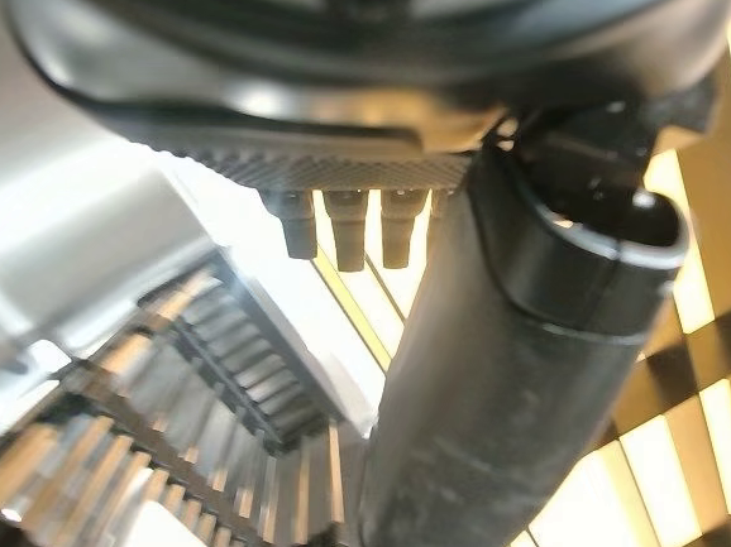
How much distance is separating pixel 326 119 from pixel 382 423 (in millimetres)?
58

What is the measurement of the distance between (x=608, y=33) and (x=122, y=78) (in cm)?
5.9

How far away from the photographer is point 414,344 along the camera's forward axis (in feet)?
0.222

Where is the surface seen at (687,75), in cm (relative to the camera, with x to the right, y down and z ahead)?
(3.9, -2.4, 4.5)

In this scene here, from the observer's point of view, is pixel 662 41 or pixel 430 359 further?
pixel 430 359

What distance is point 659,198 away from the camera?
0.178ft

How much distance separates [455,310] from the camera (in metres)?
0.057

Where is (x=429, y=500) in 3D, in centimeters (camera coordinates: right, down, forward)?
(1.2, 4.3, 6.9)

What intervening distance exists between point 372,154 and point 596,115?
3.4cm

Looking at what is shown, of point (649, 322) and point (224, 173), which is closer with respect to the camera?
point (649, 322)

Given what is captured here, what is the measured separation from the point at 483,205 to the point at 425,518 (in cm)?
6.0

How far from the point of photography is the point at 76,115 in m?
0.274

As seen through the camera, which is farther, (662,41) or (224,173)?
(224,173)

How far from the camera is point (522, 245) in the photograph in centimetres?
4.8

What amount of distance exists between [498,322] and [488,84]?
3.1cm

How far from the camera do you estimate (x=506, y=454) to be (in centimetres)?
5.8

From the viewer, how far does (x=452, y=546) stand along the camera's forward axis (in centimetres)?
7.2

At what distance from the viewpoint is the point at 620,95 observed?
0.046 meters

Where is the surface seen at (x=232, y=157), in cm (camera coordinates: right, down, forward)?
(-2.4, -2.1, 7.3)

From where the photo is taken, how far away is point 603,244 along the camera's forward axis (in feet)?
0.144

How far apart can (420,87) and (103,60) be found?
0.128 ft
